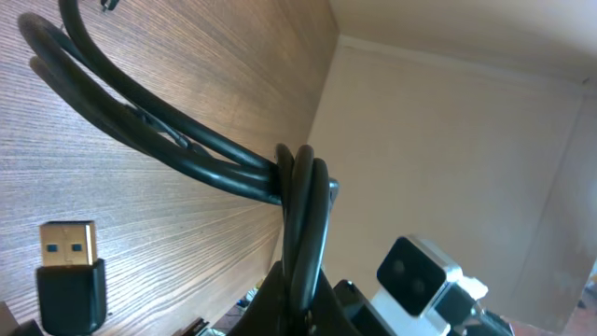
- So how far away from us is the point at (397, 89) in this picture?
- It's 85.2cm away.
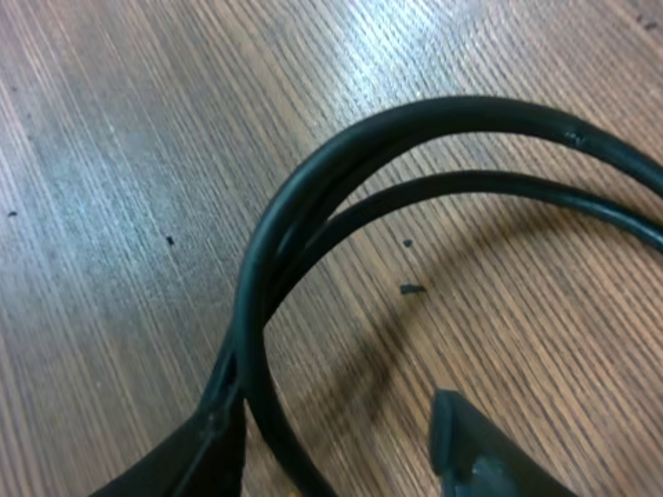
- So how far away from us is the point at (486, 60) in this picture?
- It's 13.0cm away.
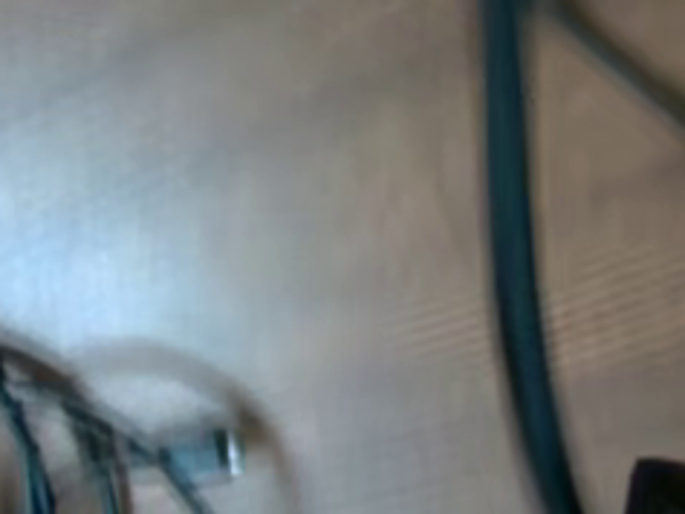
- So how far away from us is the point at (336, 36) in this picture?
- It's 30.3cm away.
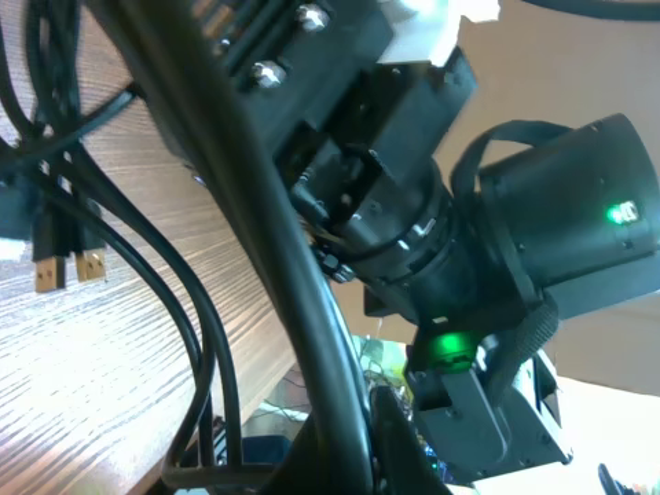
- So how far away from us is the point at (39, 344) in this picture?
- It's 30.9cm away.
